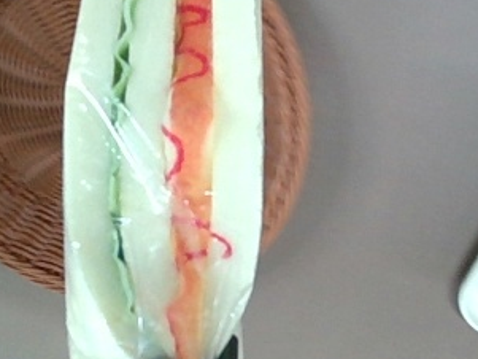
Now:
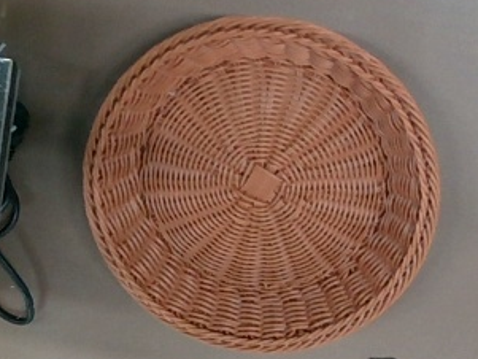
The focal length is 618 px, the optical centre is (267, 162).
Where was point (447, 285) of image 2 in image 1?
[321, 261]
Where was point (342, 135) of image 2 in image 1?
hidden
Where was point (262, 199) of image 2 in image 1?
hidden
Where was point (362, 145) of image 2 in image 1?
hidden
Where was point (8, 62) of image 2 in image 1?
out of view
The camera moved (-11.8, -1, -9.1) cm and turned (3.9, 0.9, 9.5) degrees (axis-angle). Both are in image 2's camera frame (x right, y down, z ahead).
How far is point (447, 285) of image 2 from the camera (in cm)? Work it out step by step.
Same point in image 1: (321, 261)
Lens distortion: small
Corrected for the turn = (321, 261) rotated by (-3.9, -0.9, -9.5) degrees = (331, 295)
Parallax in x = 331 - 447 = -116 px
Pixels from centre = 331 - 267 = 64 px
Depth = (focal length * move right - pixels from centre * move ahead) / parallax = (618 * (-11.8) - 64 * (-9.1)) / (-116) = (-7292.4 - (-582.4)) / (-116) = -6710 / (-116) = 57.8 cm
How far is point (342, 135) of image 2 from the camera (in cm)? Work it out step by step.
Same point in image 1: hidden, so can't triangulate
Depth by eye ≈ 53.0 cm
